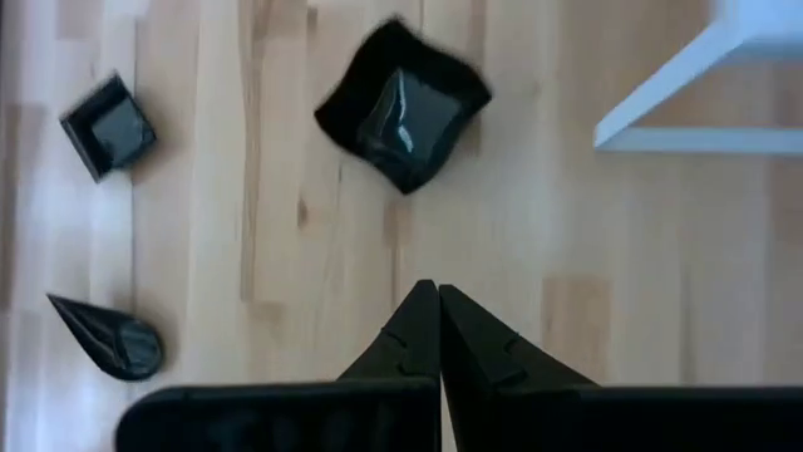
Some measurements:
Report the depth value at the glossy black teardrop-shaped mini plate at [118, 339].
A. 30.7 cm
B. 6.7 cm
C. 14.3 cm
A
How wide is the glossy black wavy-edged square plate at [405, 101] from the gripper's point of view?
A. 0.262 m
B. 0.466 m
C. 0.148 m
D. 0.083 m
D
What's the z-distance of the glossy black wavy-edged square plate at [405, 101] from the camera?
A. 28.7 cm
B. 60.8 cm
A
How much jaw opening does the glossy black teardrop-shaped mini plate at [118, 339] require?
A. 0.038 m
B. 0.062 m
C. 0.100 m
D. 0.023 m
A
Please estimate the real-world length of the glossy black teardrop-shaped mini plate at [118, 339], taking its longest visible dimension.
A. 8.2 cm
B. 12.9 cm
A
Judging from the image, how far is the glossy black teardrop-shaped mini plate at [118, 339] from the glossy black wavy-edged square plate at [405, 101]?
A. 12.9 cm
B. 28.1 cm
B
